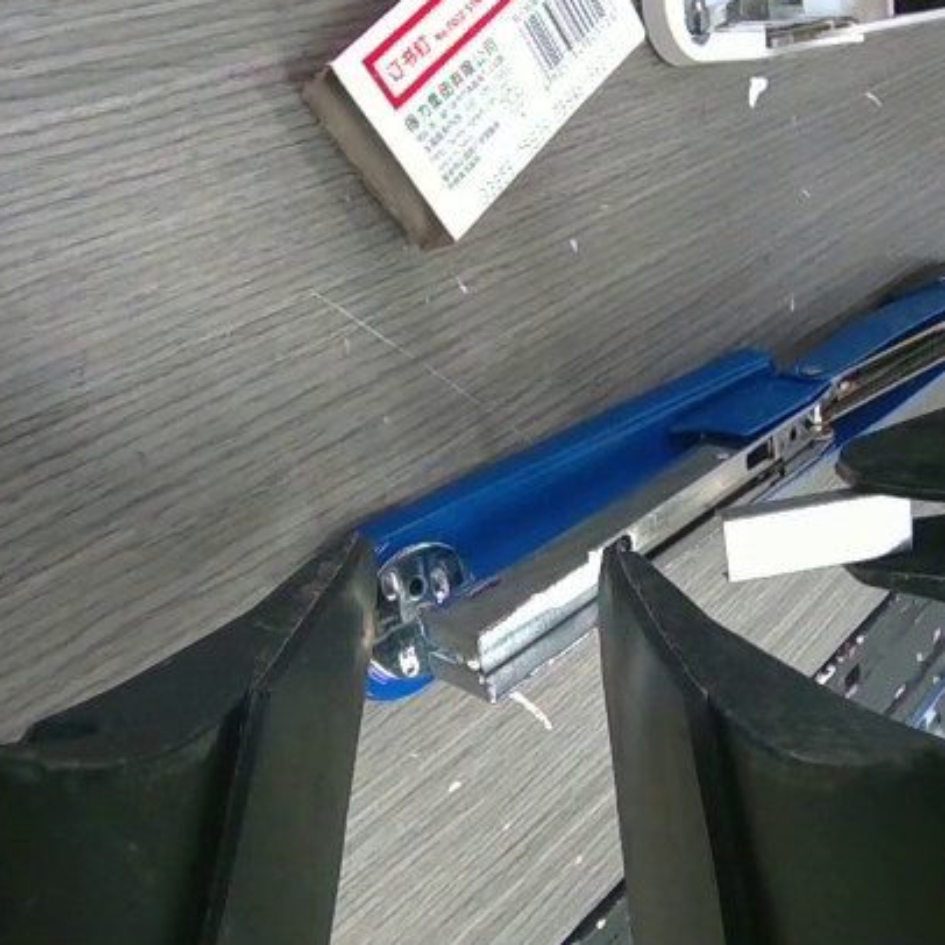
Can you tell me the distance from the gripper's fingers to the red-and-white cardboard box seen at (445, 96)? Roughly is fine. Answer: I'd put it at 8 cm.
